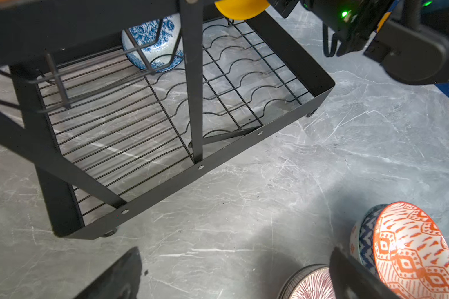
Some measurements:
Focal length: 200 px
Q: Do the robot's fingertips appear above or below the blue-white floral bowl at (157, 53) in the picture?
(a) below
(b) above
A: a
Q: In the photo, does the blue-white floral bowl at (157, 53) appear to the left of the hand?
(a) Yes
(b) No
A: a
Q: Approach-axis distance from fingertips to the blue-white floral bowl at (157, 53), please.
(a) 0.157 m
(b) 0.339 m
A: b
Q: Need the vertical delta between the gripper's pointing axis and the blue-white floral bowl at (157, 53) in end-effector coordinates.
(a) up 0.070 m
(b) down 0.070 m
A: a
